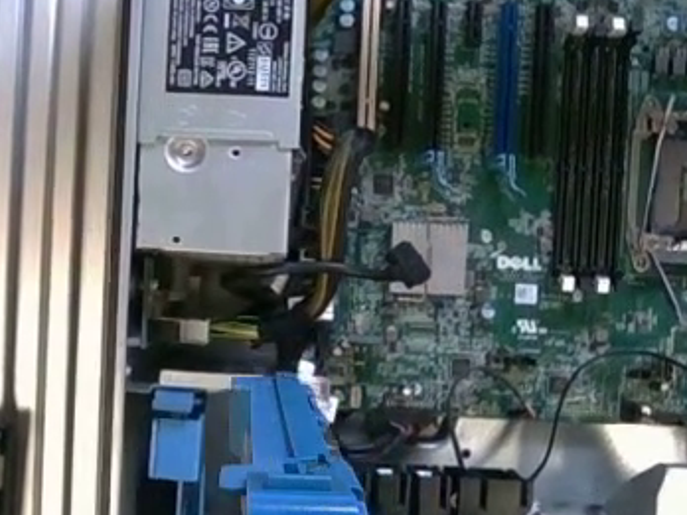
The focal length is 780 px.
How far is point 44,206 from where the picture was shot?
1.542 ft

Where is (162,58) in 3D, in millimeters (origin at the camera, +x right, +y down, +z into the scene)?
(-74, -81, 317)

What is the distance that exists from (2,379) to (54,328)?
1.84 inches

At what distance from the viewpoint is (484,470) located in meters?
0.42

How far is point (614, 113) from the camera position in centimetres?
48.9

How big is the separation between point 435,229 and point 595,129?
0.11 m

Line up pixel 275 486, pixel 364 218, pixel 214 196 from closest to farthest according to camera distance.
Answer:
pixel 275 486, pixel 214 196, pixel 364 218

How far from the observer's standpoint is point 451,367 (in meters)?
0.48

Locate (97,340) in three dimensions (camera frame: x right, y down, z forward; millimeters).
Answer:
(-152, 51, 466)

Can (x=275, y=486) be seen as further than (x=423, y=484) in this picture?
No

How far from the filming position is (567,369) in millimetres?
483

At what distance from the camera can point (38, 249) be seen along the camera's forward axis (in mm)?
468

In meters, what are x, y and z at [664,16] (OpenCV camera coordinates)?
(0.186, -0.140, 0.496)

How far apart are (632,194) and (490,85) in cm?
10.6

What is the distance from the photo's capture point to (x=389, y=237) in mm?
470

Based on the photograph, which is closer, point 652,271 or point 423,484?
point 423,484

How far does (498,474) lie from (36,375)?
11.01 inches

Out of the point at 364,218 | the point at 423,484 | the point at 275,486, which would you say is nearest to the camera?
the point at 275,486

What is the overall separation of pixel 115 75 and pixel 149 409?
0.24 meters

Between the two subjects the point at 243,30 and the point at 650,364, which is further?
the point at 650,364

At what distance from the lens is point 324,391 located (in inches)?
15.95

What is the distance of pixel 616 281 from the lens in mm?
472

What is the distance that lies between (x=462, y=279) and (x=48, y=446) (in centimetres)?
27.3
